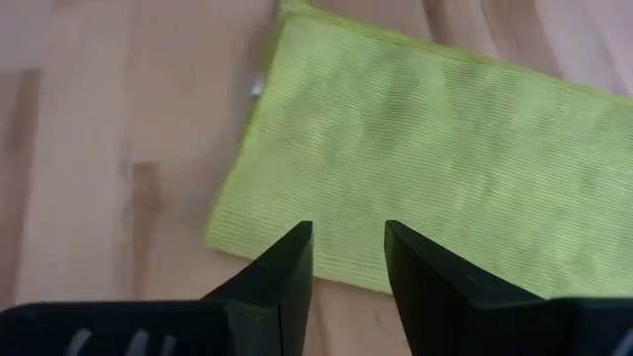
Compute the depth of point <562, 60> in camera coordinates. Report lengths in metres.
0.210
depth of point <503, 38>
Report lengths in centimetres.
20.9
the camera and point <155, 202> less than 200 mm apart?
yes
